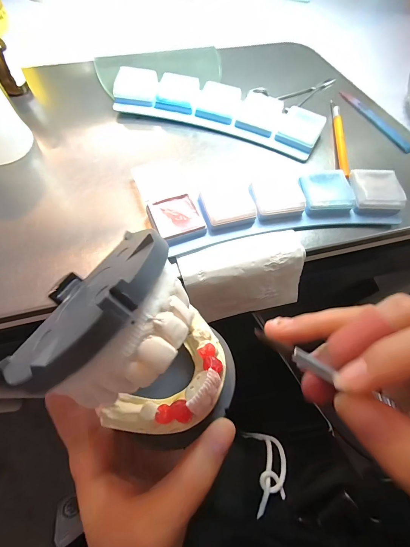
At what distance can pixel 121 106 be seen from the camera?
11.37 inches

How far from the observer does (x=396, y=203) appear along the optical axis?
23.6 cm

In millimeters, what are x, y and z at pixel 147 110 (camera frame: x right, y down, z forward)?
(-64, -180, 291)

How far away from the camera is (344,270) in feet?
2.80

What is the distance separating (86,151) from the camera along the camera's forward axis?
0.27m

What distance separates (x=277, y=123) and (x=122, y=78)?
0.580 ft

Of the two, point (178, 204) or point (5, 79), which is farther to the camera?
point (5, 79)

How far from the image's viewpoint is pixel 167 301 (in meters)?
0.08

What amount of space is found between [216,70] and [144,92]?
0.368 ft

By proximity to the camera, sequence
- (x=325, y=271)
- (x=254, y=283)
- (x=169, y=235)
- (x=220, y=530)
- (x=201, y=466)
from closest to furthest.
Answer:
1. (x=201, y=466)
2. (x=169, y=235)
3. (x=254, y=283)
4. (x=220, y=530)
5. (x=325, y=271)

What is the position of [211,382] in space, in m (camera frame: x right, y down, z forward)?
(0.003, 0.047, 0.114)

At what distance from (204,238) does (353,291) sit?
0.80 meters

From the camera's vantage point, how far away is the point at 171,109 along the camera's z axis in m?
0.29

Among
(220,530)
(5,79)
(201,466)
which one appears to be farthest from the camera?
(5,79)

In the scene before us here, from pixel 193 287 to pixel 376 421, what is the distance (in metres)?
0.15

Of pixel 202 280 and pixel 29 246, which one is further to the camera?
pixel 29 246

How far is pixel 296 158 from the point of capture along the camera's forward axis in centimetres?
27.5

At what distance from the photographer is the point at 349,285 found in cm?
86.0

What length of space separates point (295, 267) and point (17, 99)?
372mm

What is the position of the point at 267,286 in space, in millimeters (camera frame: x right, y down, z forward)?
(57, 12, 241)

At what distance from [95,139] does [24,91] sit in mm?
128

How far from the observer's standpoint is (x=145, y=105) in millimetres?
290

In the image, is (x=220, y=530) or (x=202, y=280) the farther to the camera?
(x=220, y=530)
